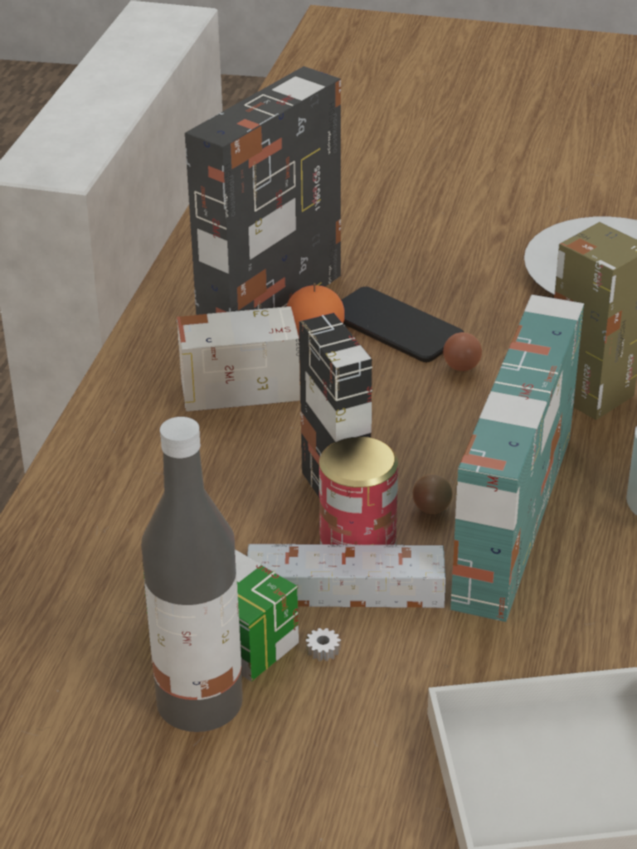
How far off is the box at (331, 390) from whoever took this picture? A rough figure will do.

5 ft

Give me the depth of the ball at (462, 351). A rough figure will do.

6 ft

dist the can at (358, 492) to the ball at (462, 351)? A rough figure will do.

1 ft

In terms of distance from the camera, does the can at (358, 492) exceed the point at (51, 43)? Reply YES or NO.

NO

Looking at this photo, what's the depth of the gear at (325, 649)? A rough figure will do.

5 ft

